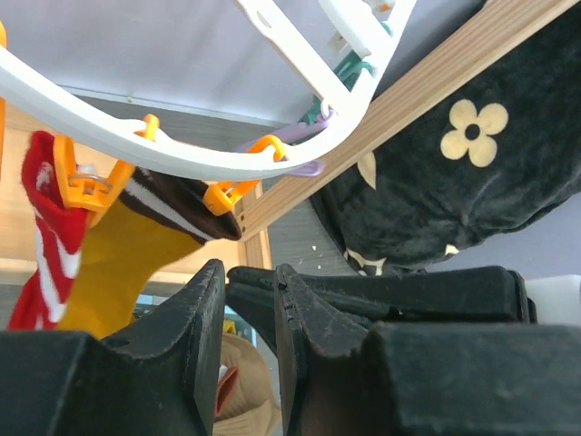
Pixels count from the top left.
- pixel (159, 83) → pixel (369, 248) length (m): 0.491
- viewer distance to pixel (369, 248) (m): 0.769
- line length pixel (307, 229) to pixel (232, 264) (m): 0.204
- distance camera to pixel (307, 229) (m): 0.790
